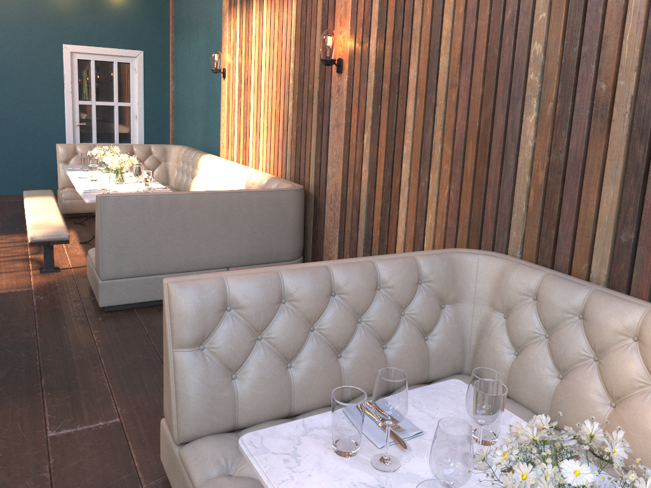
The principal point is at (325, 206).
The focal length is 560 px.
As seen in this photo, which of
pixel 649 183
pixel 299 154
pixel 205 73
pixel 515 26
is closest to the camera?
pixel 649 183

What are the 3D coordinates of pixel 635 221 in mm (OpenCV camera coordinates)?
(1275, 63, 2314)

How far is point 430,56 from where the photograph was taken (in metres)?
3.40

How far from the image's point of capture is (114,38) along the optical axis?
336 inches

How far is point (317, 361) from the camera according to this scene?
235 centimetres

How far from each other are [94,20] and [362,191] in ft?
20.4

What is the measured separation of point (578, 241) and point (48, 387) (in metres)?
2.78

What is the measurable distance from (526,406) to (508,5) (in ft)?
6.35

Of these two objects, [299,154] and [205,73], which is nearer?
[299,154]

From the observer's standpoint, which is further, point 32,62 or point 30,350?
point 32,62

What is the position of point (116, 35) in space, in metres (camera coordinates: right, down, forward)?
(-3.18, -2.59, 8.54)

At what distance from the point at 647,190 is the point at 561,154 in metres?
0.44

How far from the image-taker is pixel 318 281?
2406mm

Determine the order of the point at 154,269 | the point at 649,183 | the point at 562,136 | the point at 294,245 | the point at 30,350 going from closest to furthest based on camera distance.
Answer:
the point at 649,183 → the point at 562,136 → the point at 30,350 → the point at 154,269 → the point at 294,245

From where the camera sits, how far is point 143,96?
8888 mm

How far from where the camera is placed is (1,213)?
7.05 meters

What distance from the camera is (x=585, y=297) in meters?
2.34

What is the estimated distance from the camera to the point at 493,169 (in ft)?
9.80

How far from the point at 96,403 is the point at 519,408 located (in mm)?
2056

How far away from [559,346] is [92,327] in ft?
9.60

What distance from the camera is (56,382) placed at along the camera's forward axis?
305 cm

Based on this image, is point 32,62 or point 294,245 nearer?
point 294,245

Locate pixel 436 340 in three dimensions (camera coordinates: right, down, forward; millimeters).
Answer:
(527, 641, 2673)
